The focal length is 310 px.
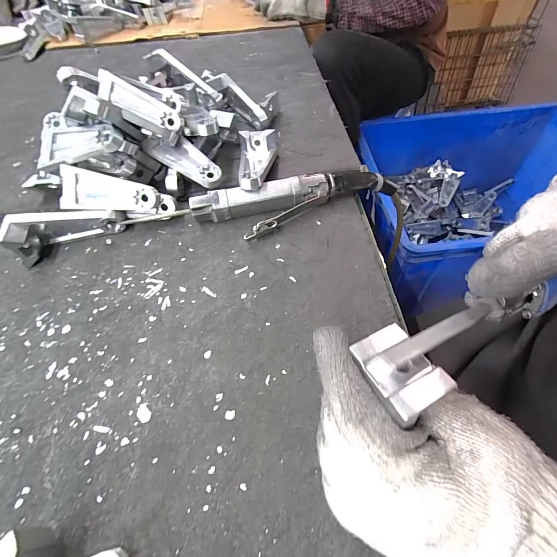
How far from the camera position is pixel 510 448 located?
15.1cm

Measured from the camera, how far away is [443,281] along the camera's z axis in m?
0.60

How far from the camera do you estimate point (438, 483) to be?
0.467 ft

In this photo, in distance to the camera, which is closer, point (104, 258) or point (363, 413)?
point (363, 413)

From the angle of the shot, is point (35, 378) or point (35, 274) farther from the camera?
point (35, 274)

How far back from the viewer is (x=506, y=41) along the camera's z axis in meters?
1.27

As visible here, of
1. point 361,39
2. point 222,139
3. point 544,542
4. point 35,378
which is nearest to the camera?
point 544,542

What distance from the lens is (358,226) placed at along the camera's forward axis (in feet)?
1.06

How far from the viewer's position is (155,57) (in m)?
0.37

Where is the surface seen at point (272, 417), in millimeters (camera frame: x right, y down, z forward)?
(-3, 99, 239)

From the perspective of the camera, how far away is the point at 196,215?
32.2 centimetres

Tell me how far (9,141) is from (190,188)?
0.31 metres

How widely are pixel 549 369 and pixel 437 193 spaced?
2.114ft

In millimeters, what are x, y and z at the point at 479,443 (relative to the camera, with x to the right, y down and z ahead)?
(96, 77, 150)

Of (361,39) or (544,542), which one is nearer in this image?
(544,542)

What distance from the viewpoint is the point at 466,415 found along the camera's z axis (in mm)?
159

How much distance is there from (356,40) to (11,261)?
66.3 centimetres

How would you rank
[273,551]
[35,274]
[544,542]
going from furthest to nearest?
[35,274] > [273,551] > [544,542]

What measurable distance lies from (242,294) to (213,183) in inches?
5.10

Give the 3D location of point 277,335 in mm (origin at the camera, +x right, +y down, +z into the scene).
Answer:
(0, 46, 270)

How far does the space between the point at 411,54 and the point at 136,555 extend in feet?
2.94

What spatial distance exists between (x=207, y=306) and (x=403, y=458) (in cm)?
19.5

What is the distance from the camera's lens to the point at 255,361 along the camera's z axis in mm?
260
